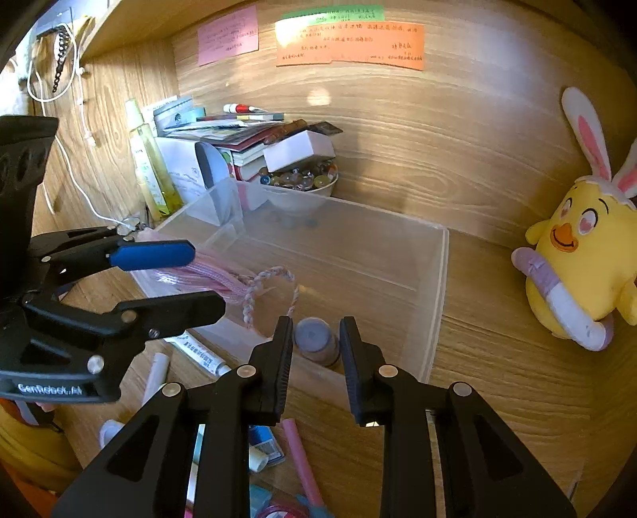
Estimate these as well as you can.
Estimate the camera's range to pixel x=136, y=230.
approx. 350 mm
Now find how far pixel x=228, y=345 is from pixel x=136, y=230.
approx. 314 mm
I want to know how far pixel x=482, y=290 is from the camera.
approx. 233 mm
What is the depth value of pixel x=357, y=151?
approx. 316 mm
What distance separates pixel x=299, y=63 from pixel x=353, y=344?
approx. 356 mm
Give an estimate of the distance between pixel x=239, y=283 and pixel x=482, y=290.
approx. 257 mm
